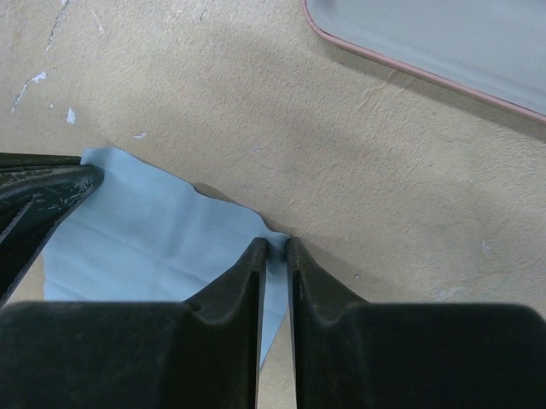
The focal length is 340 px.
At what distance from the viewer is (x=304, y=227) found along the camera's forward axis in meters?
0.149

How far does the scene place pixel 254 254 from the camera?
12.0 centimetres

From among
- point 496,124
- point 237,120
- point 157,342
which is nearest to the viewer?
point 157,342

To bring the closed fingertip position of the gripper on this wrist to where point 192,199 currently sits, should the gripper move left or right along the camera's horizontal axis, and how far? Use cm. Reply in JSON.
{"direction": "left", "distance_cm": 3.9}

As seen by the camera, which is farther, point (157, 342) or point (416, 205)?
point (416, 205)

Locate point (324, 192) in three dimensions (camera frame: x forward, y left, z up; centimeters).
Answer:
(14.1, -1.9, 0.7)

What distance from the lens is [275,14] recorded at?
0.123m

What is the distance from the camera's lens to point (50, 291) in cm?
20.2

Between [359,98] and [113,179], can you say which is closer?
[359,98]

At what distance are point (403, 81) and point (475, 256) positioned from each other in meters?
0.076

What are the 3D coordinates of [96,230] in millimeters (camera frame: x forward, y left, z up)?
(176, 97, -11)

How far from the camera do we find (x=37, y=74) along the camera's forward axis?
154 millimetres

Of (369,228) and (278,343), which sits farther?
(278,343)

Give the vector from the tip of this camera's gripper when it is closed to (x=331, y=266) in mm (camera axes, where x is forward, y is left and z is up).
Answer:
(2, -25, -10)

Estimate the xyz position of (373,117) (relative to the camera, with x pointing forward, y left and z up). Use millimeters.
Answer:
(127, -36, 35)

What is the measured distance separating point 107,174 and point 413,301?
15.6 cm

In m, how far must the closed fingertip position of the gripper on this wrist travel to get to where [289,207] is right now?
0.018

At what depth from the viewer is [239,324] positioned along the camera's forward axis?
0.199 ft

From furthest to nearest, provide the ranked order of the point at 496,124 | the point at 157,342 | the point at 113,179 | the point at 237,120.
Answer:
the point at 113,179
the point at 237,120
the point at 496,124
the point at 157,342

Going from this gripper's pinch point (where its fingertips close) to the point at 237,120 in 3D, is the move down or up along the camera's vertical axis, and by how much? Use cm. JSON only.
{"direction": "up", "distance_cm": 5.3}

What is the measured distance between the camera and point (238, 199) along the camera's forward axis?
0.152 metres

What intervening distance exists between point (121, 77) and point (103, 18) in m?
0.024

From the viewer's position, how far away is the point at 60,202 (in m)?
0.143

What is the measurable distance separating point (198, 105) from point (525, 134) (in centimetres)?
12.5

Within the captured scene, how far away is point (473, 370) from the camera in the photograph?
0.030m

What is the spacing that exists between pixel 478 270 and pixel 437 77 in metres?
0.079
